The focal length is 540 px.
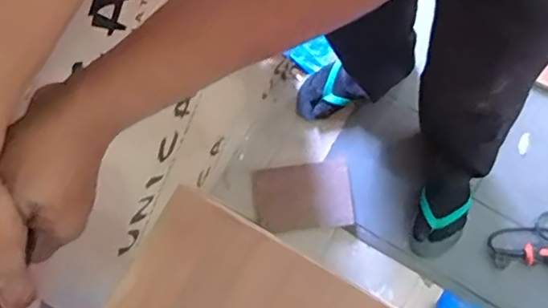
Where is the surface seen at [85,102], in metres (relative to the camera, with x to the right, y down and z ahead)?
(-0.118, -0.033, 0.337)

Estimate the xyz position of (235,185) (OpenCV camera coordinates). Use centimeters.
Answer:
(-8.7, 7.2, 122.1)

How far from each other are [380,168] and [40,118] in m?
0.931

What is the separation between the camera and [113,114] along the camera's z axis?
340mm

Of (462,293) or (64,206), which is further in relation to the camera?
(462,293)

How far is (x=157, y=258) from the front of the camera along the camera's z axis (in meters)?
0.371

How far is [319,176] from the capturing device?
3.955 feet

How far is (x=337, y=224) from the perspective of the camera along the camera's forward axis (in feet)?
3.841

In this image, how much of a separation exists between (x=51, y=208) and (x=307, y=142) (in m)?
0.915

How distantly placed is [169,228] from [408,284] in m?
0.887

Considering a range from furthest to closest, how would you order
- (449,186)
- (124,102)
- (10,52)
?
1. (449,186)
2. (124,102)
3. (10,52)

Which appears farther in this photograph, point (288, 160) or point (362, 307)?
point (288, 160)

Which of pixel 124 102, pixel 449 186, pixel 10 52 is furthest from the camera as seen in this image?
pixel 449 186

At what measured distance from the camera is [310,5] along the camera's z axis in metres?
0.314

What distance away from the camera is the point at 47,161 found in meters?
0.334

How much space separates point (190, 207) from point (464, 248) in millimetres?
917

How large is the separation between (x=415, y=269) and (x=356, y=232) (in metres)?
0.153

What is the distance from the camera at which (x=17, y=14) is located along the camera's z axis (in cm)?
26.6

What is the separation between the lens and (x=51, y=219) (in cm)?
34.9

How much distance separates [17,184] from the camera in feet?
1.082

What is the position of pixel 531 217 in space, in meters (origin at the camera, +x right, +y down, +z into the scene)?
(0.562, 0.140, 1.172)

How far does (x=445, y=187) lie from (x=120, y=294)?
901mm

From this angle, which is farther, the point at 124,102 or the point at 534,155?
the point at 534,155
